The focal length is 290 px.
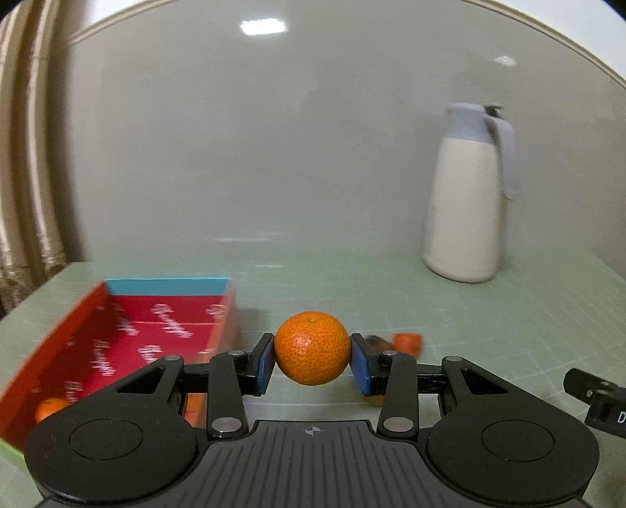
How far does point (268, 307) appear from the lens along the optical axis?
352mm

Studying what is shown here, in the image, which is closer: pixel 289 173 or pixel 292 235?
pixel 289 173

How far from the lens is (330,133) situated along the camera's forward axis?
0.444 metres

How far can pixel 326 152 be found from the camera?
18.01 inches

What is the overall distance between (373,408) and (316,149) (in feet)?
1.301

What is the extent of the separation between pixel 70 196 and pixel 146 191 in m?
0.235

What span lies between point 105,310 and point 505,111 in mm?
711

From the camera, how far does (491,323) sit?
304 millimetres

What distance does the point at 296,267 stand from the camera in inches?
18.07

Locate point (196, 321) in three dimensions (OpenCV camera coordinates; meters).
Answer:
(-0.130, 0.059, 0.311)

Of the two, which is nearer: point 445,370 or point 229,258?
point 445,370

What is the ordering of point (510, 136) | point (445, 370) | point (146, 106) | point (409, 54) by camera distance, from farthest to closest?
point (146, 106), point (409, 54), point (510, 136), point (445, 370)

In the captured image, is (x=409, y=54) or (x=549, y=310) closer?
(x=549, y=310)

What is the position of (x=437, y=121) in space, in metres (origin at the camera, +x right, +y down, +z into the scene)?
(0.217, -0.256, 0.425)

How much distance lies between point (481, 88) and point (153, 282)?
0.605 meters

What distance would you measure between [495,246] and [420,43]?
0.368 meters

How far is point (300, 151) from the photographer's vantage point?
45.8 cm

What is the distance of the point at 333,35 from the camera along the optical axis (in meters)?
0.373

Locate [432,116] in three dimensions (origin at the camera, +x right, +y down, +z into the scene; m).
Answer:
(0.207, -0.264, 0.423)

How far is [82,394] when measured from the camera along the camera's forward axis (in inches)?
7.60

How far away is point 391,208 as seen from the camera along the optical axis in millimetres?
491

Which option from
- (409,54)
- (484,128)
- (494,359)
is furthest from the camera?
(409,54)

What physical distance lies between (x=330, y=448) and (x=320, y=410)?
17.6 cm
